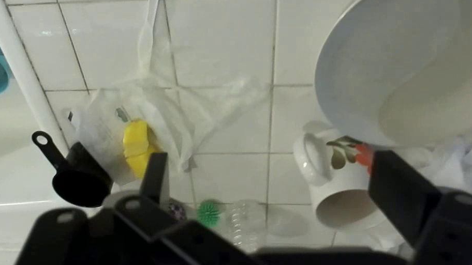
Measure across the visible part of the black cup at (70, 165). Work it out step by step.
True span ≈ 6.3 cm
Opposite edges: (52, 182), (87, 151)
Apparent span = √((87 − 52)² + (182 − 151)²) = 47 px
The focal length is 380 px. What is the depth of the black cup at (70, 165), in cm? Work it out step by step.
Distance from the camera = focal length × true span / apparent span = 380 × 6.3 / 47 = 50.9 cm
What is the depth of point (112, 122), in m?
0.473
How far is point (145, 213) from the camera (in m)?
0.110
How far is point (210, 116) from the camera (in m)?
0.460
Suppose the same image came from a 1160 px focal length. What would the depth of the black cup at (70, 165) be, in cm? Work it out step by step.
Distance from the camera = focal length × true span / apparent span = 1160 × 6.3 / 47 = 155.5 cm
